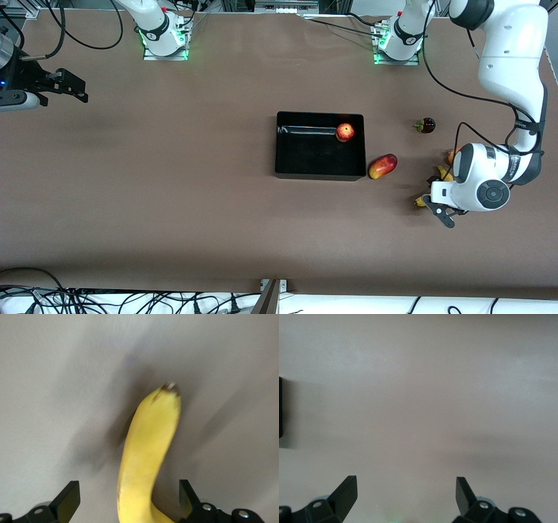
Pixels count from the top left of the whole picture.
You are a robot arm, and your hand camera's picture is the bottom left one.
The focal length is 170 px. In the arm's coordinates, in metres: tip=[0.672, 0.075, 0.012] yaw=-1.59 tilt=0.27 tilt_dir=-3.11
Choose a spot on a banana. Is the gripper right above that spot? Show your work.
Banana: at (148, 453)
Where the gripper would land: (130, 484)
Offset right in the image ≈ 0.017 m
Offset up in the image ≈ 0.044 m
Image right, in the arm's axes = (cos(yaw), sin(yaw)) = (cos(-1.59), sin(-1.59)) = (-0.019, -1.000)
Image up, in the arm's axes = (-sin(yaw), cos(yaw)) = (1.000, -0.019)
Move = offset right × image right + offset up × image up = 0.017 × (-0.019, -1.000) + 0.044 × (1.000, -0.019) = (0.044, -0.018) m
New position = tip + move = (0.672, 0.075) + (0.044, -0.018) = (0.716, 0.057) m
Length of the move = √(0.044² + (-0.018)²) = 0.048 m
Lined up (within 0.02 m)? 0.048 ≥ 0.02, so no
